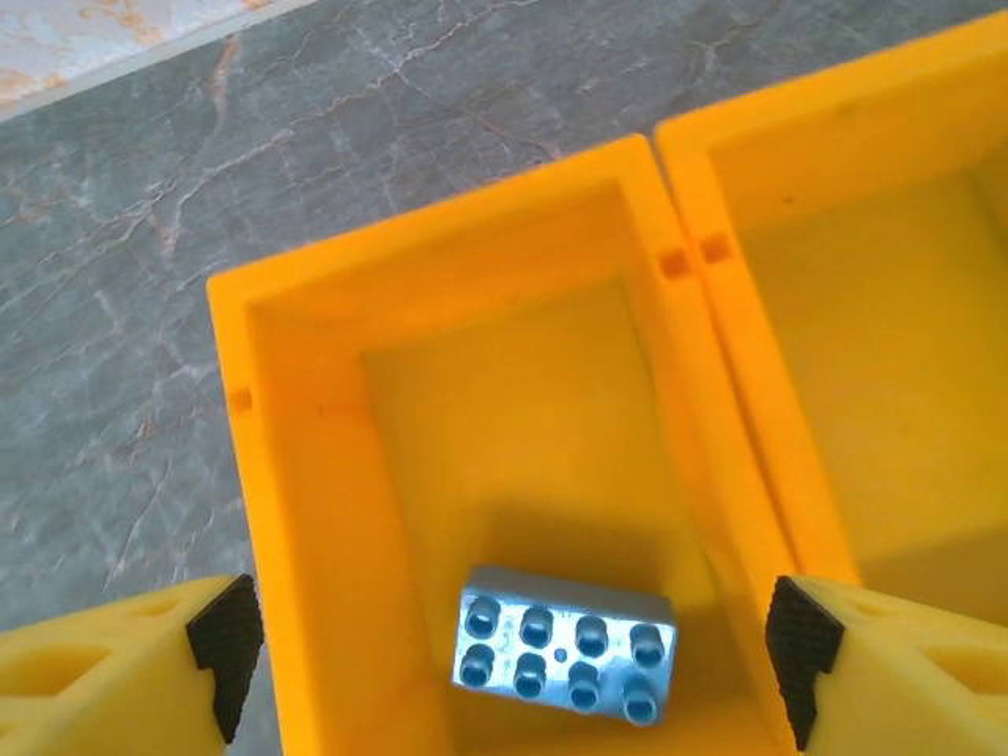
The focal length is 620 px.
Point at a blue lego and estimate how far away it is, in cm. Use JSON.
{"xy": [559, 643], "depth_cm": 18.3}
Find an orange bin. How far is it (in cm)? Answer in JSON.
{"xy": [306, 474], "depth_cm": 16.4}
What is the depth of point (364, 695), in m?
0.162
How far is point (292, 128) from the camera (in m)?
0.257
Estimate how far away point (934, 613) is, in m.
0.076
